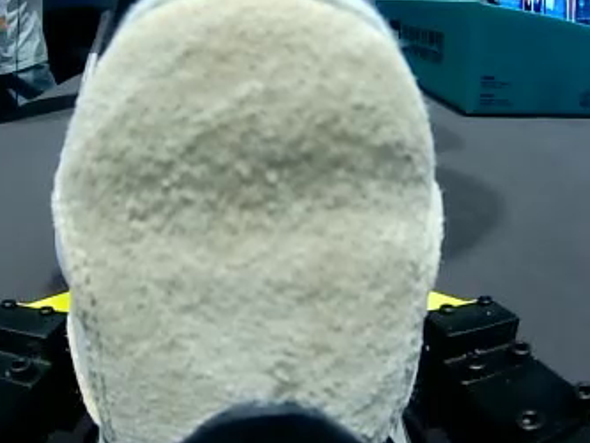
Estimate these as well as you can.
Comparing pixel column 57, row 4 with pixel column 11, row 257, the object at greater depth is pixel column 57, row 4.
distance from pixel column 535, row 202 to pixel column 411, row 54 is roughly 15.4 inches
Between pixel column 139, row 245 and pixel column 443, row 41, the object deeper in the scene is pixel column 443, row 41.
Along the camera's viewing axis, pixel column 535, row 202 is 9.4 inches out.
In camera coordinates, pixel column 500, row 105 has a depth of 16.3 inches.
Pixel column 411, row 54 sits 21.2 inches from the camera.
